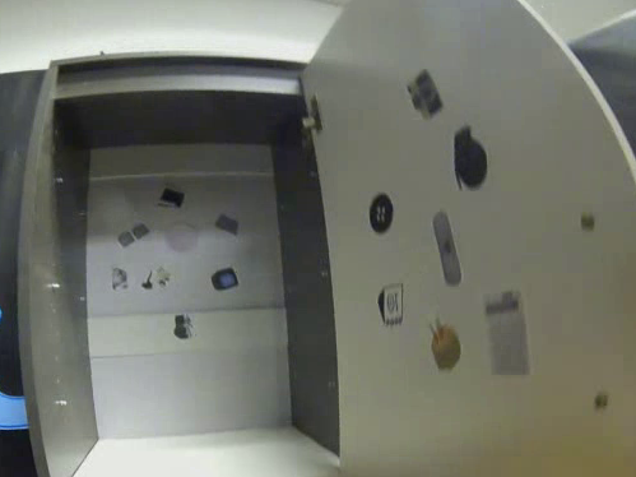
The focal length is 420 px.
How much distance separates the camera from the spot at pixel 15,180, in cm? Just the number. 73.5
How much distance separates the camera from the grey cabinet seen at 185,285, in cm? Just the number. 69.1
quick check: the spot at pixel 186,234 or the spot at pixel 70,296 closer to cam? spot at pixel 70,296
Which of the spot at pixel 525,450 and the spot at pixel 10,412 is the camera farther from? spot at pixel 10,412
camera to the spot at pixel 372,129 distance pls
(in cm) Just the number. 41.0
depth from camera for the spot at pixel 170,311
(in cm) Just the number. 66.4
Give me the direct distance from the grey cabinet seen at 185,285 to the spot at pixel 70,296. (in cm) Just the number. 21.9
